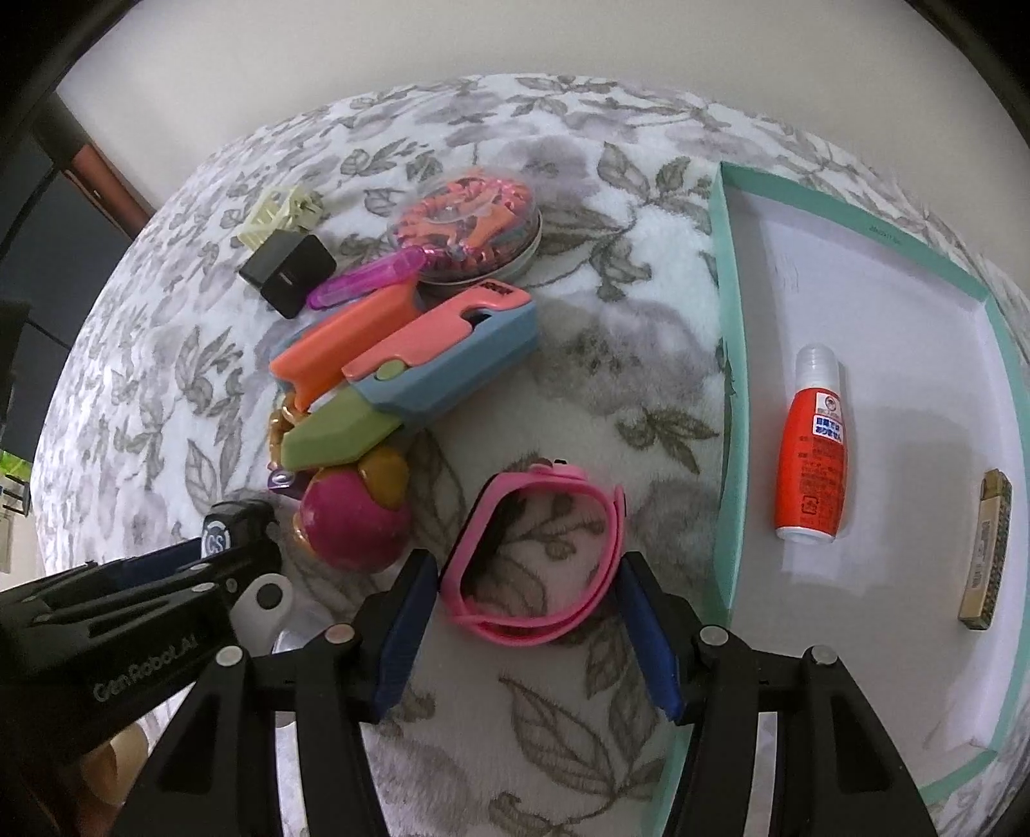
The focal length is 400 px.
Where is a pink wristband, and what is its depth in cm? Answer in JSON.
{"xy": [555, 478], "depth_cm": 12.2}
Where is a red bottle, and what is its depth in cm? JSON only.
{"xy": [813, 449], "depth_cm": 10.5}
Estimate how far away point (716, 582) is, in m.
0.109
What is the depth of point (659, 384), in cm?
14.2
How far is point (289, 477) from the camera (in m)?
0.123
